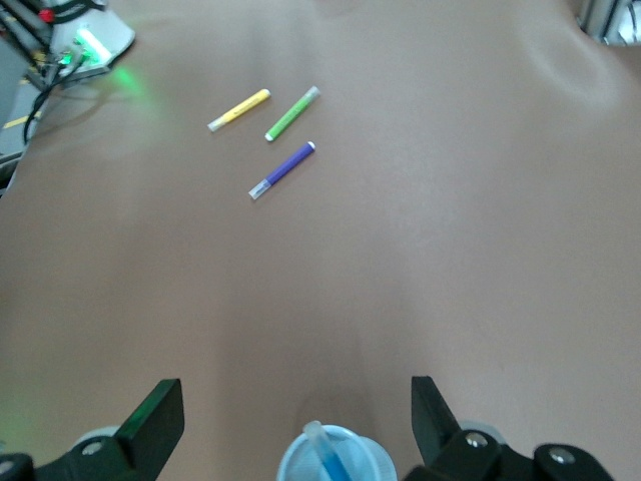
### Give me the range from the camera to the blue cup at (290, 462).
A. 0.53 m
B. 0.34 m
B.

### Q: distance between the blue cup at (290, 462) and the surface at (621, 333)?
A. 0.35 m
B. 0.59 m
A.

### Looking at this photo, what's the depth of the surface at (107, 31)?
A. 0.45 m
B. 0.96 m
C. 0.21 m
B.

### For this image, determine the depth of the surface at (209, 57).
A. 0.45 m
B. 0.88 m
B.

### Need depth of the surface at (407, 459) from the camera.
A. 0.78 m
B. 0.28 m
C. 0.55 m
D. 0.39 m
D.

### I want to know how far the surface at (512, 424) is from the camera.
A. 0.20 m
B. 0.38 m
B.

